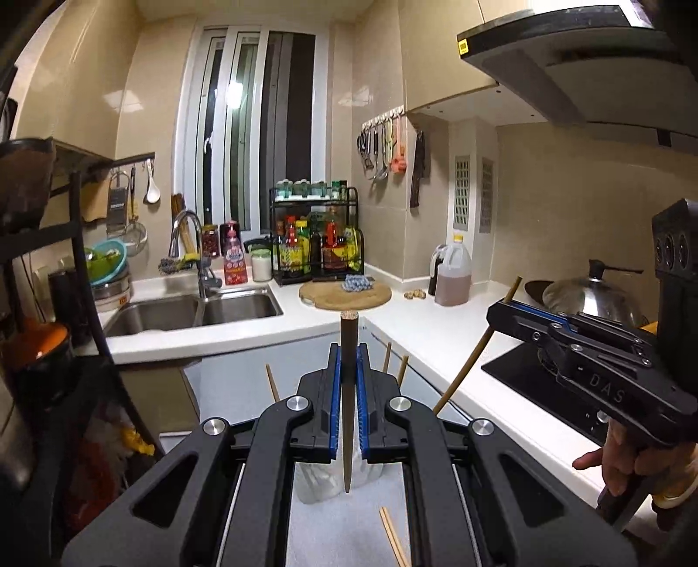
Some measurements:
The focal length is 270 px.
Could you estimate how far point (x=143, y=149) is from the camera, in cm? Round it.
82 centimetres
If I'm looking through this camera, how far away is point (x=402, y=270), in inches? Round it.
40 inches
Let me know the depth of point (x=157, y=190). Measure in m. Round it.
0.91 metres
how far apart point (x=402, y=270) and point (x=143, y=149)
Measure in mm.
1267 millimetres
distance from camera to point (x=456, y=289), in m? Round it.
0.90 metres
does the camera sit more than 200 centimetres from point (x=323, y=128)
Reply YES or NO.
NO
